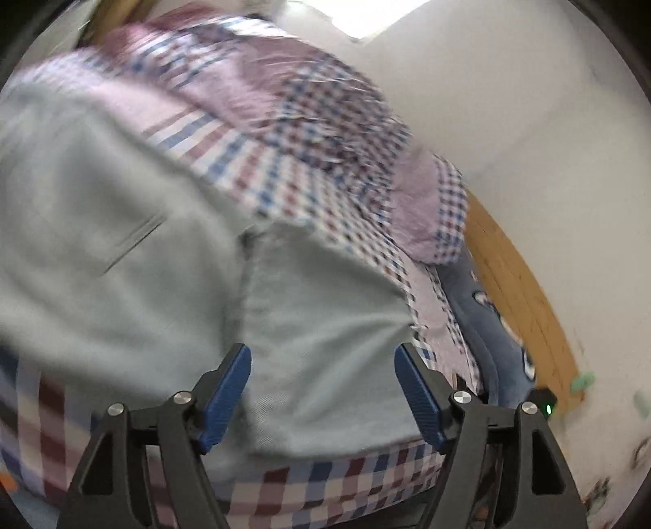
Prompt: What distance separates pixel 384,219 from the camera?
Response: 81.2 cm

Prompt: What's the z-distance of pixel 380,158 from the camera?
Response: 88.8 cm

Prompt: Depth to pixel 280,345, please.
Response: 20.7 cm

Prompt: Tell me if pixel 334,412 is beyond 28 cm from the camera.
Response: Nope

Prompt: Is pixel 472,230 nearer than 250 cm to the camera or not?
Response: Yep

